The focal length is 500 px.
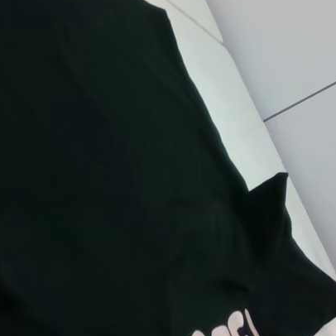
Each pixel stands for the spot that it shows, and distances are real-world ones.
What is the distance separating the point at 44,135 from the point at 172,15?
478 millimetres

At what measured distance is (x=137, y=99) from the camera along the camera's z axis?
1.478ft

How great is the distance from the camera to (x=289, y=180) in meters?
0.934

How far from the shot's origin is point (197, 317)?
37.8 centimetres

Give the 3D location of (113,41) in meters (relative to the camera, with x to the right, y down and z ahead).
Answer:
(-0.050, -0.117, 0.469)

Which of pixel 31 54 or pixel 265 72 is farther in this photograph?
pixel 265 72

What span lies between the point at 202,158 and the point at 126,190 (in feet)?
0.527

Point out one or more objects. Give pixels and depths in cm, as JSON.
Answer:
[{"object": "shirt", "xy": [58, 183], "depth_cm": 31.2}]

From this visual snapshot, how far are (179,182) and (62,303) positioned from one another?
7.96 inches

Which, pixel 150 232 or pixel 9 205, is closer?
pixel 9 205

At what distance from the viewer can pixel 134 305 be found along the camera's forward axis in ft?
1.044

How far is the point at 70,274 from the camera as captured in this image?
283 mm

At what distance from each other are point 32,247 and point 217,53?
0.695 m

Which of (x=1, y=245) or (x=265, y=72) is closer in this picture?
(x=1, y=245)

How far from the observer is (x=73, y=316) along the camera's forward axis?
0.266 meters

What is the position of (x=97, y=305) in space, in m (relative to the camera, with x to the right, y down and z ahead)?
(-0.040, 0.080, 0.290)

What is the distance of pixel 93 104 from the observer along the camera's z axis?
38.4cm

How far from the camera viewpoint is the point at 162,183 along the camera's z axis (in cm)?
41.9
